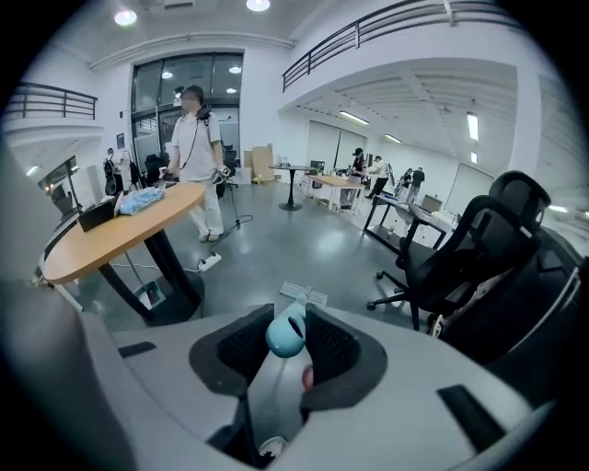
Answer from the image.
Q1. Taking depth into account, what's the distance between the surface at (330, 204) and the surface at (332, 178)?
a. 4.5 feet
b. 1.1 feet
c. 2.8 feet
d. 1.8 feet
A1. c

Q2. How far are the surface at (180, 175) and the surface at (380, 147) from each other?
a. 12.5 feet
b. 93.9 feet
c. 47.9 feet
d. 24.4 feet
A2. d

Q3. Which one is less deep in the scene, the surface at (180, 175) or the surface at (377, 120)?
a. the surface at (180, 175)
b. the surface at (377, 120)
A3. a

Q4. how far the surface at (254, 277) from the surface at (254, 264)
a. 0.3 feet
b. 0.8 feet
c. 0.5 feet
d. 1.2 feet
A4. c

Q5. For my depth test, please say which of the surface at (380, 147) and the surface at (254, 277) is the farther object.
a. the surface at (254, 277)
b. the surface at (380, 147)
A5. b

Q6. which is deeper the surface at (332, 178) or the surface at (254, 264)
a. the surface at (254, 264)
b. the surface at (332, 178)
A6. b

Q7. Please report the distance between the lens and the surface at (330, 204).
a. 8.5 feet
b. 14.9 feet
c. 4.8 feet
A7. a

